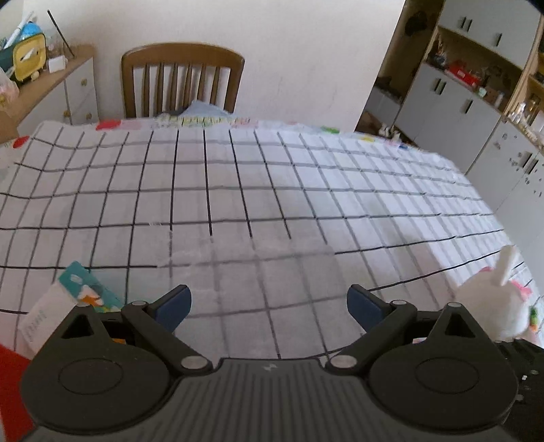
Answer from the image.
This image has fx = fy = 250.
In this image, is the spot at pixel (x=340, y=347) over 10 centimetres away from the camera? Yes.
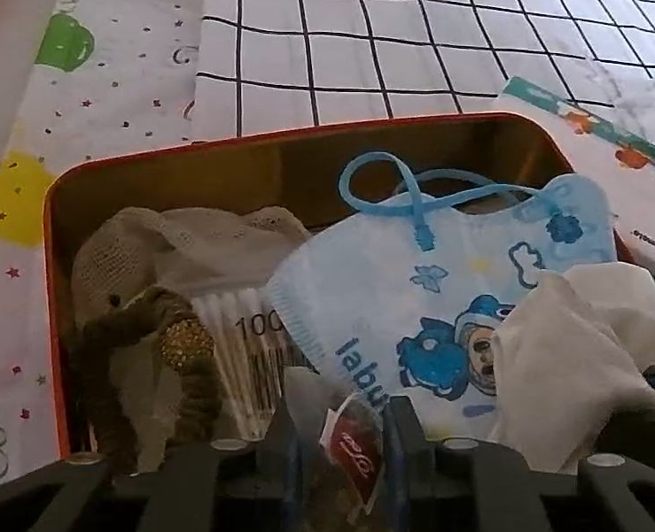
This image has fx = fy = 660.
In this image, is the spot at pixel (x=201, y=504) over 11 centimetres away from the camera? No.
